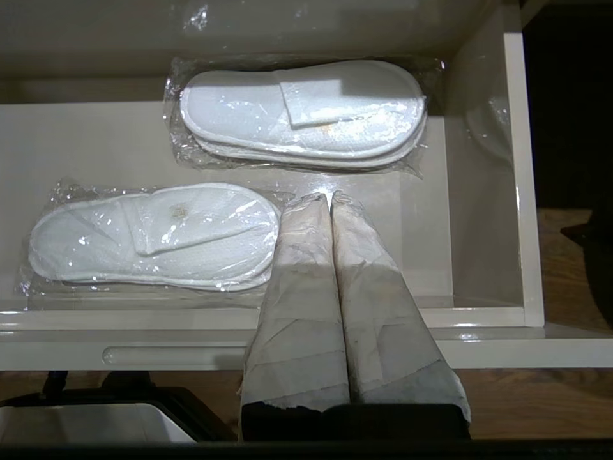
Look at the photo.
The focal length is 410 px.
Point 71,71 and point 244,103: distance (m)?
0.216m

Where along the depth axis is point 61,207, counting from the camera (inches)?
17.0in

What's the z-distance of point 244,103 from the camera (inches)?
17.3in

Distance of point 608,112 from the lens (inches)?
34.6in

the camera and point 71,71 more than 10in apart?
Yep

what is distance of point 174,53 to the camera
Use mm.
430mm

